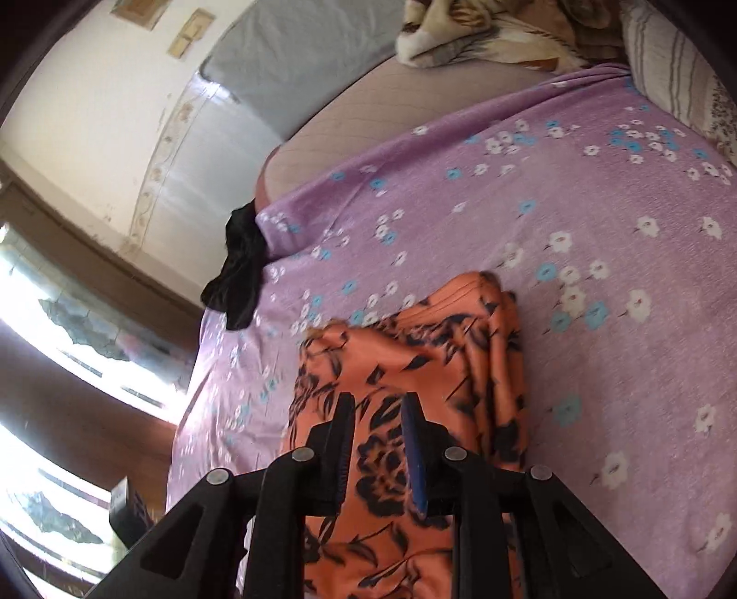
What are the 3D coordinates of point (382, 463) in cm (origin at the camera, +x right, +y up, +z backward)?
(0.6, -9.4, -17.5)

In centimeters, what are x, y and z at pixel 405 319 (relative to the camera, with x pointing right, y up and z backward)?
(2.7, 0.4, -24.6)

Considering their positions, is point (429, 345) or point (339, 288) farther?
point (339, 288)

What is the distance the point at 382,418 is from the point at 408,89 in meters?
0.481

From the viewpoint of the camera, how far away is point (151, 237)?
957 millimetres

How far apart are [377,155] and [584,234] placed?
1.137 ft

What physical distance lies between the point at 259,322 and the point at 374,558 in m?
0.542

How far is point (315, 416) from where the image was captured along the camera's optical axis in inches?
9.64

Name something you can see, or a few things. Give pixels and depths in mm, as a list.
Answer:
- garment (415, 365): 210 mm

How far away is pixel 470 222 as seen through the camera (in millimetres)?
304

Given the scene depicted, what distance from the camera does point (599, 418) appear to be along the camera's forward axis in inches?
5.34

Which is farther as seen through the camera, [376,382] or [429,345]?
[376,382]

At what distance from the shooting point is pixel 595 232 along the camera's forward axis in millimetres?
187

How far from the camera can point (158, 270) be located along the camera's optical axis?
1.076 metres

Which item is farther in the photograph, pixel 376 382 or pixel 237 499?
pixel 376 382

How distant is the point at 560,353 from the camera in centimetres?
17.7

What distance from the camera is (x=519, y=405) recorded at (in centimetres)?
15.1

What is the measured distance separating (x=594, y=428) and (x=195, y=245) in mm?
1329
